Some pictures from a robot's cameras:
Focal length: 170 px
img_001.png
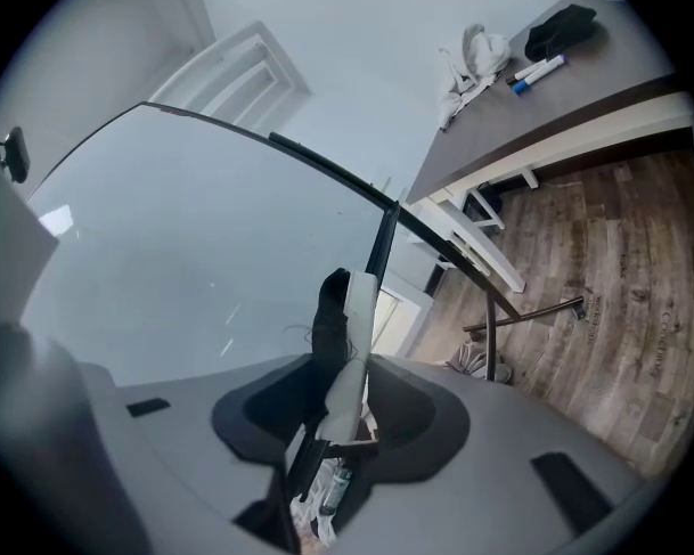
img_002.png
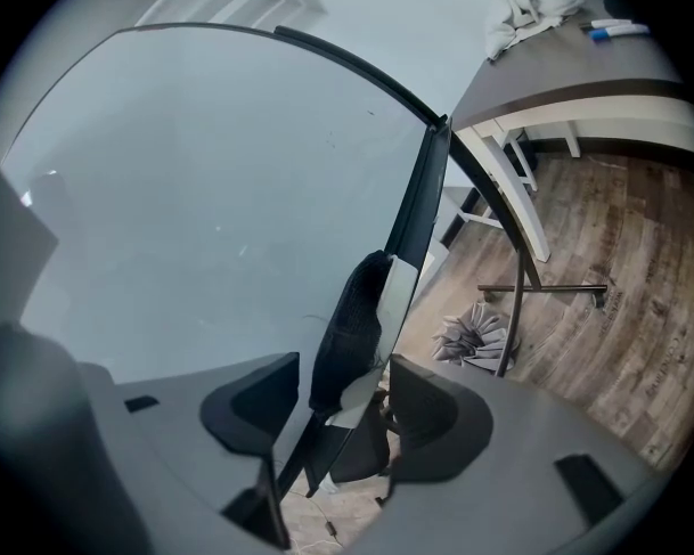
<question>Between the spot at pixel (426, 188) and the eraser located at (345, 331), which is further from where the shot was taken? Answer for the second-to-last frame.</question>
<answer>The spot at pixel (426, 188)</answer>
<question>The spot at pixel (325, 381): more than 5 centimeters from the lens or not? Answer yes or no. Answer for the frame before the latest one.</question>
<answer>Yes</answer>
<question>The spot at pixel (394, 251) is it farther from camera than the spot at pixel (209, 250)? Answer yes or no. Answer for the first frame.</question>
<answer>Yes</answer>
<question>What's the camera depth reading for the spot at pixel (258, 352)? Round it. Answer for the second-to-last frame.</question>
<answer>18 centimeters</answer>
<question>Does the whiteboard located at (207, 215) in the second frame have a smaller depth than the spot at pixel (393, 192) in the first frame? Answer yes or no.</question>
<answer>Yes</answer>
